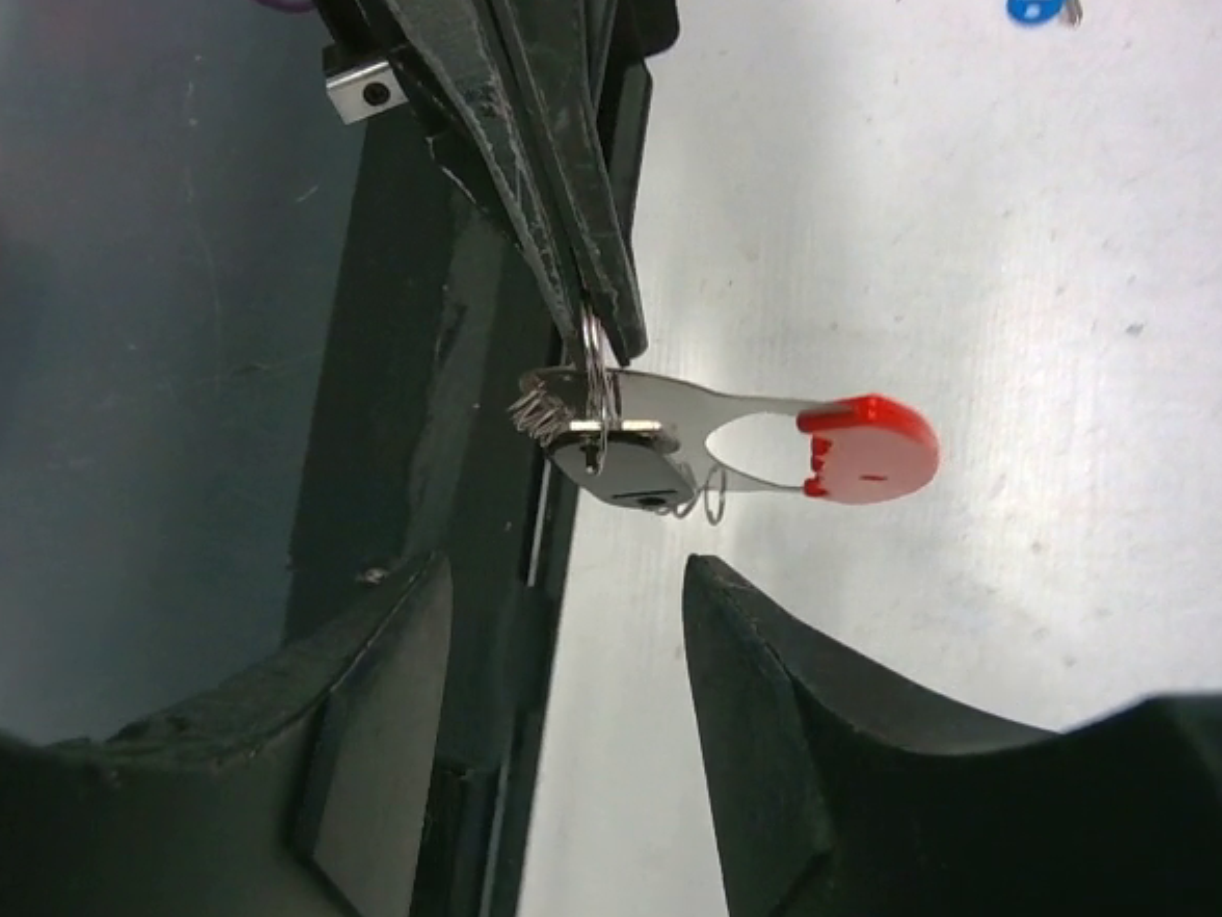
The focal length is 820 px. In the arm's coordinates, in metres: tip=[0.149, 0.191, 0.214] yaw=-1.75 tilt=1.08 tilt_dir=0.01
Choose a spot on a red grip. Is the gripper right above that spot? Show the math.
Red grip: pixel (878, 450)
Going straight down, the gripper lands at: (736, 599)
Error right in the image ≈ 0.056 m
Error up in the image ≈ 0.026 m
Image right, in the arm's axes = (cos(yaw), sin(yaw)) = (cos(-1.75), sin(-1.75)) = (-0.178, -0.984)
Image up, in the arm's axes = (-sin(yaw), cos(yaw)) = (0.984, -0.178)
Move = error right × image right + error up × image up = 0.056 × (-0.178, -0.984) + 0.026 × (0.984, -0.178) = (0.016, -0.060) m
New position = tip + move = (0.149, 0.191) + (0.016, -0.060) = (0.165, 0.131) m
Length of the move = √(0.016² + (-0.060)²) = 0.062 m
Lined up (within 0.02 m)? 0.062 ≥ 0.02, so no
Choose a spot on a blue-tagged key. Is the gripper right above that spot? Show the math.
Blue-tagged key: pixel (1038, 5)
Going straight down, the gripper lands at: (736, 599)
Error right in the image ≈ 0.138 m
Error up in the image ≈ 0.252 m
Image right, in the arm's axes = (cos(yaw), sin(yaw)) = (cos(-1.75), sin(-1.75)) = (-0.178, -0.984)
Image up, in the arm's axes = (-sin(yaw), cos(yaw)) = (0.984, -0.178)
Move = error right × image right + error up × image up = 0.138 × (-0.178, -0.984) + 0.252 × (0.984, -0.178) = (0.223, -0.181) m
New position = tip + move = (0.149, 0.191) + (0.223, -0.181) = (0.372, 0.010) m
Length of the move = √(0.223² + (-0.181)²) = 0.287 m
Lined up (within 0.02 m)? 0.287 ≥ 0.02, so no
